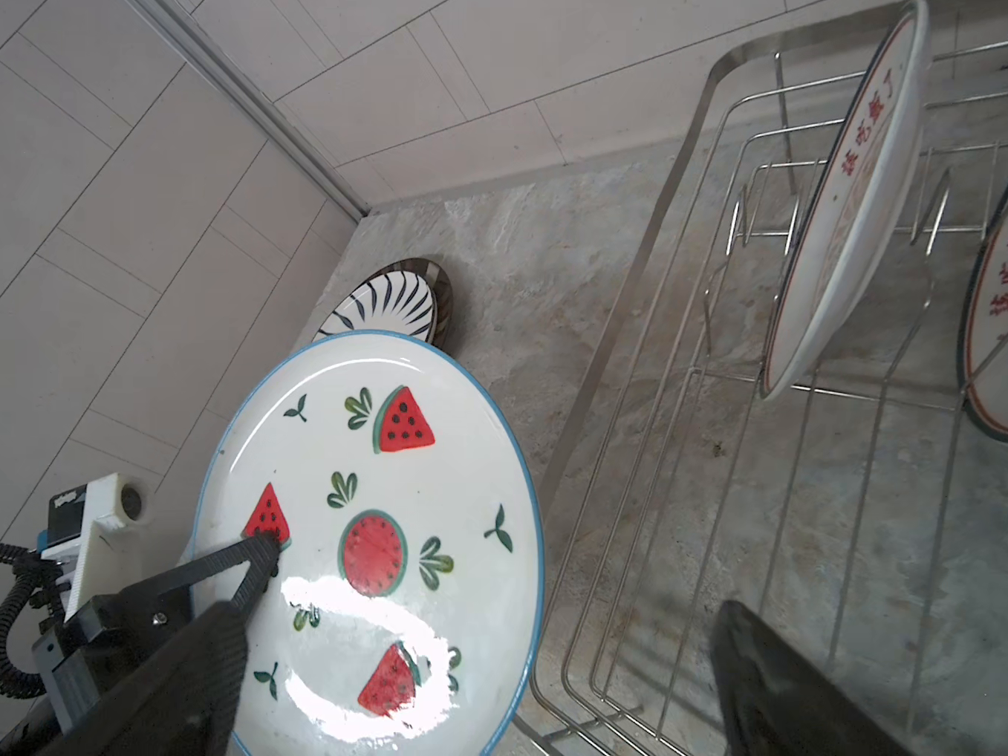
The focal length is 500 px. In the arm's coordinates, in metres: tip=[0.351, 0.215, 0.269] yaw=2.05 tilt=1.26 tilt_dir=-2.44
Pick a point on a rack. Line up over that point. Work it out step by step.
Rack: at (953, 565)
Where the gripper would land: (744, 746)
Error right in the image ≈ 0.116 m
Error up in the image ≈ 0.059 m
Image right, in the arm's axes = (cos(yaw), sin(yaw)) = (cos(2.05), sin(2.05)) = (-0.461, 0.887)
Image up, in the arm's axes = (-sin(yaw), cos(yaw)) = (-0.887, -0.461)
Move = error right * image right + error up * image up = 0.116 * (-0.461, 0.887) + 0.059 * (-0.887, -0.461) = (-0.106, 0.076) m
Goal = tip + move = (0.351, 0.215) + (-0.106, 0.076) = (0.245, 0.291) m
Distance to move = sqrt((-0.106)^2 + 0.076^2) = 0.130 m
Lined up already (within 0.02 m)? 0.130 >= 0.02, so no
